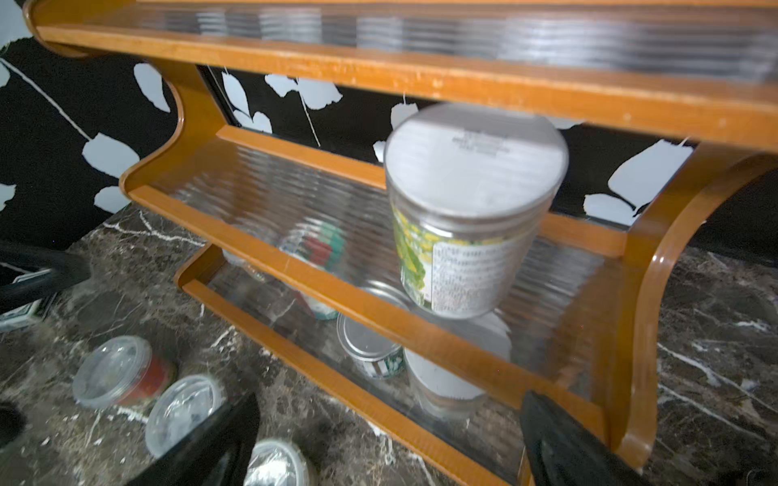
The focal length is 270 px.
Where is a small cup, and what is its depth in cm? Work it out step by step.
Location: (122, 377)
Edges: (118, 337), (127, 405)
Span in the image = sqrt((127 - 118)^2 + (405 - 337)^2) = 69 px
Physical span ≈ 7.1 cm
Distance = focal length * physical span / span in the image = 270 * 7.1 / 69 = 27.8 cm
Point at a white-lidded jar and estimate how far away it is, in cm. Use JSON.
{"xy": [476, 163], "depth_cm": 12.5}
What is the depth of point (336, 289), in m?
0.208
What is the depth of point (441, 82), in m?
0.092
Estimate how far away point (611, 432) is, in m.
0.138
